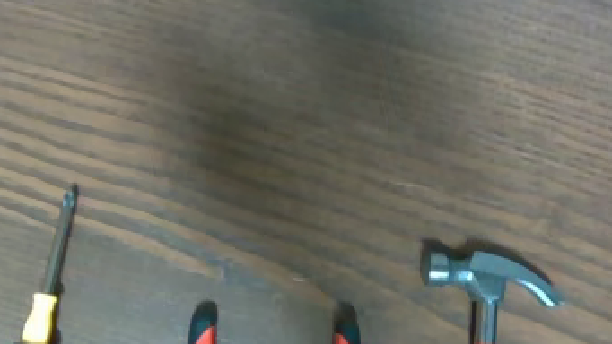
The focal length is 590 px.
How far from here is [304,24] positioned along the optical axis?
315mm

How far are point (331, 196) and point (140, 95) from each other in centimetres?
10.9

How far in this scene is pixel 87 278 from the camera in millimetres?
270

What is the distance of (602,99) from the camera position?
0.32m

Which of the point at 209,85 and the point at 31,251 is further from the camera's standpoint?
the point at 209,85

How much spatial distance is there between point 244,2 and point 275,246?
0.13 m

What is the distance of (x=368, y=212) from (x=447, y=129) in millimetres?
61

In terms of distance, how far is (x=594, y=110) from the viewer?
0.32 meters

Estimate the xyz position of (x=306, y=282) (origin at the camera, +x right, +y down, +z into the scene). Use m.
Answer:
(-0.001, 0.054, 0.281)

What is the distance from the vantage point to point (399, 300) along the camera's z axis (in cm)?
28.3

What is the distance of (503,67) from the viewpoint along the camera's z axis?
12.59 inches

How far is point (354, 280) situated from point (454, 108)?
10.5 centimetres

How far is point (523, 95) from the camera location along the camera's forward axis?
1.040 ft

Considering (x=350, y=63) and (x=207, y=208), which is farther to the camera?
(x=350, y=63)

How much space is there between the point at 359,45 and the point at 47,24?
163mm

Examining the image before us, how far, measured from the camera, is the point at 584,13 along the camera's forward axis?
13.11 inches

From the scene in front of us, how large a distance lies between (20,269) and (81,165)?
0.190 ft

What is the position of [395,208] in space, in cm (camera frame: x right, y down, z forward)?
(4.4, 1.9, 29.5)

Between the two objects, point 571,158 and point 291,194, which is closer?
point 291,194

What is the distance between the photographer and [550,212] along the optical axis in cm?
30.3

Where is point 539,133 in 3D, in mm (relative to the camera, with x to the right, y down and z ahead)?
(120, -19, 313)
